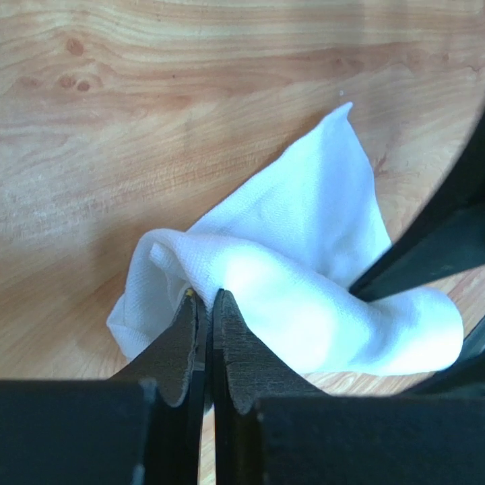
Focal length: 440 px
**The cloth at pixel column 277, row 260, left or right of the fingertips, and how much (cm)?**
For the cloth at pixel column 277, row 260: 2.6 centimetres right.

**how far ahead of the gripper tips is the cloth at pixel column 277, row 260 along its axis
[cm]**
2.5 centimetres from the fingertips.

